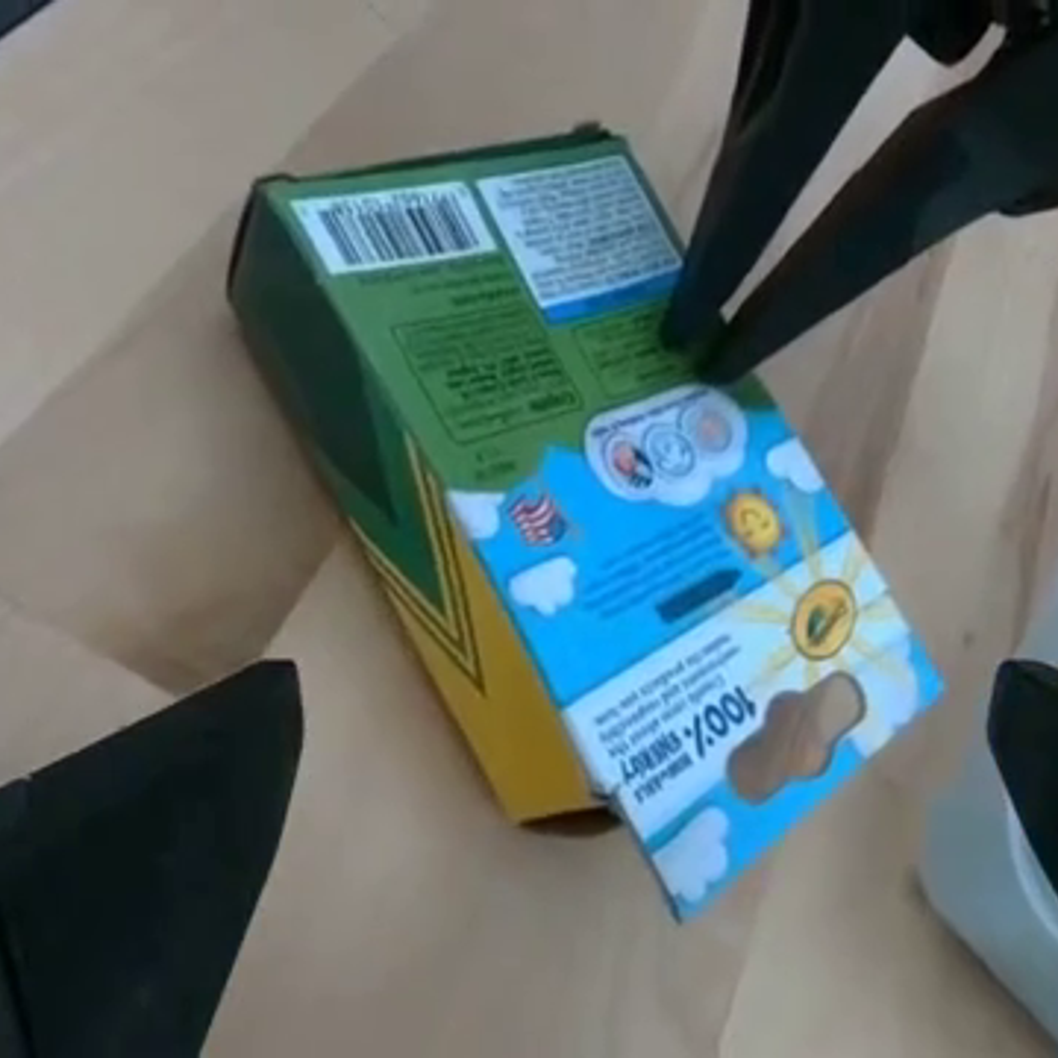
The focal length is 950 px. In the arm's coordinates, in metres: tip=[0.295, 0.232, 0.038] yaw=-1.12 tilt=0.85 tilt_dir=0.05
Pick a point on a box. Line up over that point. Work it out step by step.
Box: pixel (677, 662)
Going straight down, the gripper lands at: (565, 731)
Error right in the picture ~ 0.017 m
Error up in the picture ~ 0.011 m
Picture right, in the arm's axes = (cos(yaw), sin(yaw)) = (cos(-1.12), sin(-1.12)) = (0.436, -0.900)
Picture up, in the arm's axes = (-sin(yaw), cos(yaw)) = (0.900, 0.436)
Move = error right * picture right + error up * picture up = 0.017 * (0.436, -0.900) + 0.011 * (0.900, 0.436) = (0.017, -0.011) m
New position = tip + move = (0.295, 0.232) + (0.017, -0.011) = (0.312, 0.221) m
Length of the move = sqrt(0.017**2 + (-0.011)**2) = 0.02025 m
Lined up before the move (within 0.02 m)? 0.02025 >= 0.02, so no
